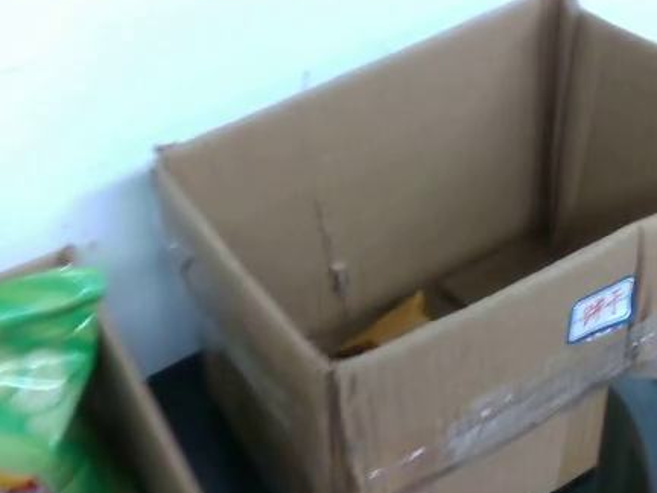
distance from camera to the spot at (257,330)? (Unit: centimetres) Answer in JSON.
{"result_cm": 40.1}
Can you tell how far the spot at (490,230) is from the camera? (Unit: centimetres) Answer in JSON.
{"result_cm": 64.4}
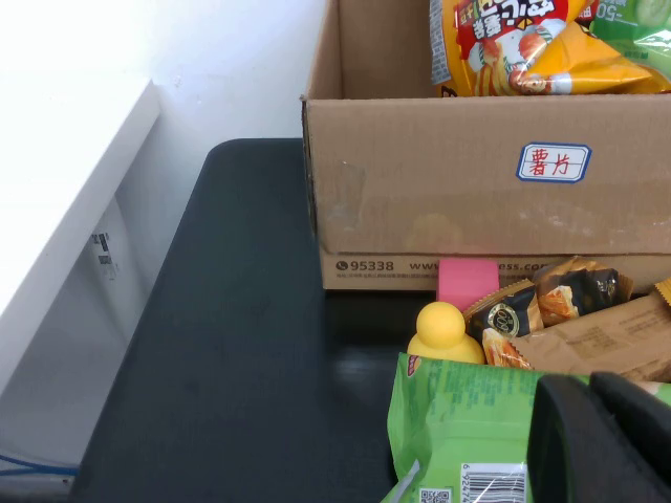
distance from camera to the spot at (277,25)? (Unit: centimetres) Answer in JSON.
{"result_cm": 56.6}
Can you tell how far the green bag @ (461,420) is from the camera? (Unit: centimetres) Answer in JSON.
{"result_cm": 29.8}
